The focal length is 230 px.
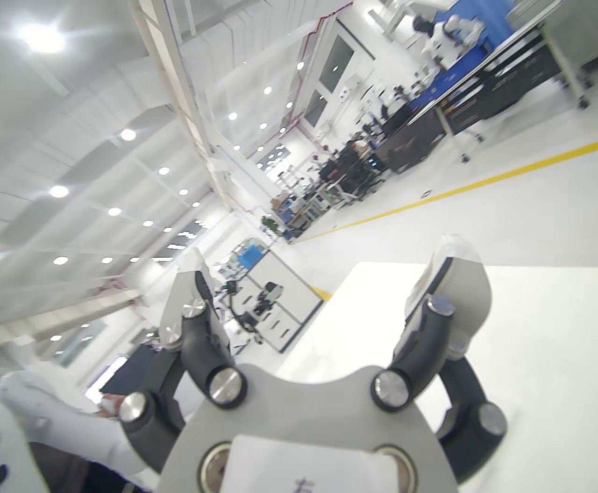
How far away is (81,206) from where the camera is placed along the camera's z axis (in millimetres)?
4068

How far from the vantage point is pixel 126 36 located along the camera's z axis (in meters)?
2.61

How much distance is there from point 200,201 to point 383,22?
22.043 feet

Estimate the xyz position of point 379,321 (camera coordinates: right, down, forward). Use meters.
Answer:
(0.190, 0.202, 0.526)

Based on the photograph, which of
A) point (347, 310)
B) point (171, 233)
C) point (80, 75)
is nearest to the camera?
point (347, 310)

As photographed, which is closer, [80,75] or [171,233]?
[80,75]

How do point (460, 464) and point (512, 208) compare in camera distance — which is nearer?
point (460, 464)

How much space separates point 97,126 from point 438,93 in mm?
4501

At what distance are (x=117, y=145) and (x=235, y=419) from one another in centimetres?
548.8

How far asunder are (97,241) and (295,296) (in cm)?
532.7

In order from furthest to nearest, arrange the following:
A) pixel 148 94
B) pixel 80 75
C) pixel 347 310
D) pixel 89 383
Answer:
pixel 89 383, pixel 148 94, pixel 80 75, pixel 347 310

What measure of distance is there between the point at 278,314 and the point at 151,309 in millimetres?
5771

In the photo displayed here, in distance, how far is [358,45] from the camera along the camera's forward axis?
5363mm

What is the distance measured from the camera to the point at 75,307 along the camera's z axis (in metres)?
4.88

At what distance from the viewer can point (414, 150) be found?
3784 millimetres

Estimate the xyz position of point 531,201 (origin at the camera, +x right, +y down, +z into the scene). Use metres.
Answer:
(1.505, -0.227, 1.358)

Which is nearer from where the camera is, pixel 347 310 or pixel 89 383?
pixel 347 310

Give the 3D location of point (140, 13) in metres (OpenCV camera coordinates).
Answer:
(-1.853, -2.581, 2.268)

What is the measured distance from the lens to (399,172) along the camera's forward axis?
438.5 centimetres

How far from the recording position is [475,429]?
0.214 ft

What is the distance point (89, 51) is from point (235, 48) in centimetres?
224.1

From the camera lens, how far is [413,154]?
3.84 m

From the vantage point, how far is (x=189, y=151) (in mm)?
5421
